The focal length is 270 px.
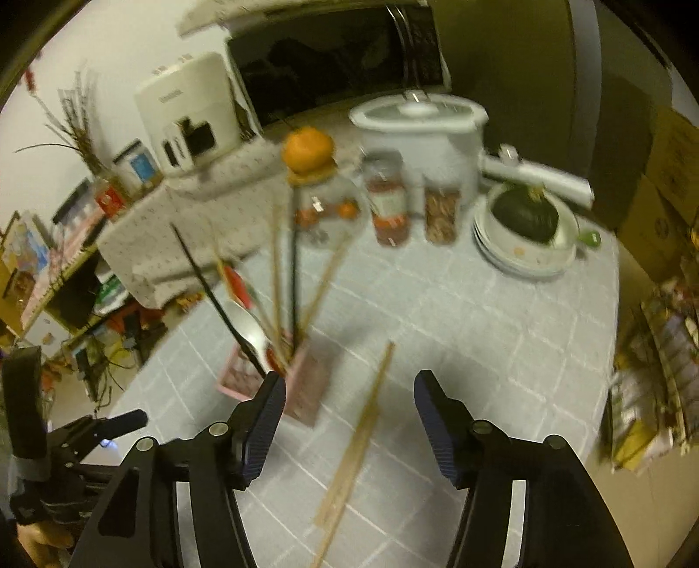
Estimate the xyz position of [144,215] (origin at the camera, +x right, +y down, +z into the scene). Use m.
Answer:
(-0.537, -0.238, 0.518)

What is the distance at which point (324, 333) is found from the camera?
0.357 m

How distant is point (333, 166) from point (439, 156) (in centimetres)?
16.2

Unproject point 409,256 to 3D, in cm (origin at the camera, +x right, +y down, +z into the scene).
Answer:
(9.0, -7.8, 40.5)

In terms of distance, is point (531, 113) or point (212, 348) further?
point (531, 113)

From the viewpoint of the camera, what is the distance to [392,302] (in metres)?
0.363

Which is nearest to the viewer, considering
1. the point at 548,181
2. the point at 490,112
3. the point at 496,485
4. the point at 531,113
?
the point at 496,485

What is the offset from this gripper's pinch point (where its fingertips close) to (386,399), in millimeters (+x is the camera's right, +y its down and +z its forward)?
(39, 68, 160)

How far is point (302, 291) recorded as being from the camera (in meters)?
0.408

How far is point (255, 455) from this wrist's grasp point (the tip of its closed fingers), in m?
0.064

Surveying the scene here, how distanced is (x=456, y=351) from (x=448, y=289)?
95mm

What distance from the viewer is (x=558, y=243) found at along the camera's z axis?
282 millimetres

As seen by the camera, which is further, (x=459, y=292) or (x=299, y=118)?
(x=299, y=118)

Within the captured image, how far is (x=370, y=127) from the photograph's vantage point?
1.095 feet

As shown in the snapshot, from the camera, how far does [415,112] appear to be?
348 millimetres

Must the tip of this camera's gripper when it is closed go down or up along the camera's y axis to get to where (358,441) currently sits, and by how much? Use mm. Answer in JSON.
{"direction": "down", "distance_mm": 109}

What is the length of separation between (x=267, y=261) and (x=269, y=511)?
1.314ft

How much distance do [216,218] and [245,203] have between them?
8.6 cm

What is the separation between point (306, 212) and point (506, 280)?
12.88 inches

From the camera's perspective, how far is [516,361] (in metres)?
0.276

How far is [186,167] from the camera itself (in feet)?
1.464

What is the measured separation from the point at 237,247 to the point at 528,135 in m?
0.821

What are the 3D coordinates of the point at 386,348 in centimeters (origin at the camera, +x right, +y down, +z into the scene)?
(4.4, 5.1, 32.6)

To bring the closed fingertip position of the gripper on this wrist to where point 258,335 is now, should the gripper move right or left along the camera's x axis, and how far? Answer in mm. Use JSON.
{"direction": "left", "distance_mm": 86}

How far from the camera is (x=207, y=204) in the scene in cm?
57.4

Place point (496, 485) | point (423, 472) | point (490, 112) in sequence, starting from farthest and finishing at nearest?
point (490, 112) → point (423, 472) → point (496, 485)

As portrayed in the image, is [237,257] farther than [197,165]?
Yes
